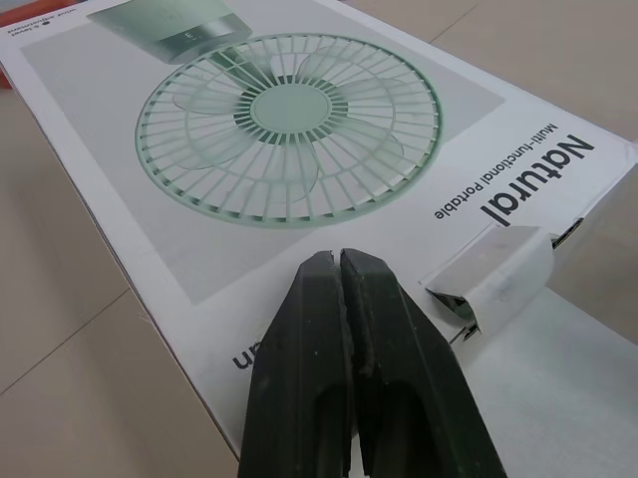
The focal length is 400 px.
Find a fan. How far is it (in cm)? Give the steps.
Pixel: (302, 129)
Edge pixels: (137, 130), (439, 130)
Size in the image = 439 − 137 = 302 px
True size ≈ 10.3 cm
Distance from the camera = focal length × true size ÷ size in the image = 400 × 10.3 ÷ 302 = 13.6 cm
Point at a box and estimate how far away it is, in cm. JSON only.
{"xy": [353, 134], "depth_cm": 13.1}
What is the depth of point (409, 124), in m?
0.134
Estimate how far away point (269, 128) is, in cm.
13.3
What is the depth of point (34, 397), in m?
0.168
